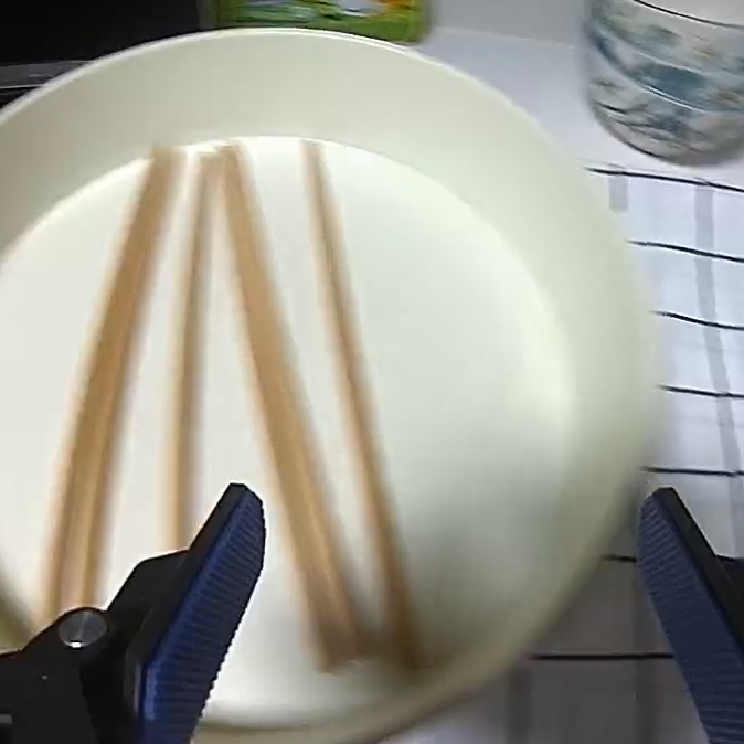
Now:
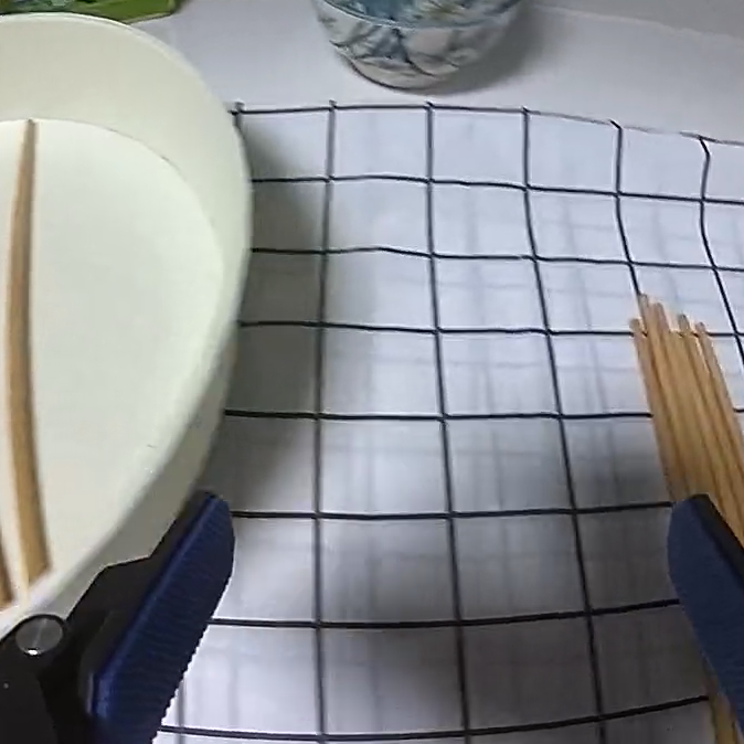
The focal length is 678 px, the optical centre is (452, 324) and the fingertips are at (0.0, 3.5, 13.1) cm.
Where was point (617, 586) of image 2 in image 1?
out of view
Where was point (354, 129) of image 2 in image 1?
[642, 197]
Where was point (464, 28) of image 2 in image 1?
[735, 113]
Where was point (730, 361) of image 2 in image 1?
out of view
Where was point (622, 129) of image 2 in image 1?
out of view
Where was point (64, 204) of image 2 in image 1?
[374, 237]
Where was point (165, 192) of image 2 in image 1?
[476, 237]
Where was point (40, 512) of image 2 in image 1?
[398, 553]
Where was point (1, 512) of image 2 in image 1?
[351, 548]
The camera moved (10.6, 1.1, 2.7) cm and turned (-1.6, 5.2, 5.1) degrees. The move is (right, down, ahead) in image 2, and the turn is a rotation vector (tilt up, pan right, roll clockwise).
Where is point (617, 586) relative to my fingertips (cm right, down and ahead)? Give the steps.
In image 1: out of view, so can't triangulate
Depth ≈ 22.9 cm
Right of the camera ≈ 6.0 cm
Down from the camera ≈ 9.6 cm
From the fingertips = (right, down, depth) - fingertips = (6.0, 9.6, 22.9) - (0.0, 3.5, 13.1) = (6.0, 6.1, 9.8) cm
If I closed now, would that point be between the fingertips? no
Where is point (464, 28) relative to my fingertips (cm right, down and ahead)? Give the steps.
In image 1: (735, 113)
Lens distortion: too large to triangulate
Depth ≈ 31.2 cm
Right of the camera ≈ 0.6 cm
Down from the camera ≈ -14.6 cm
From the fingertips = (right, down, depth) - fingertips = (0.6, -14.6, 31.2) - (0.0, 3.5, 13.1) = (0.6, -18.1, 18.1) cm
If I closed now, would that point be between the fingertips? no
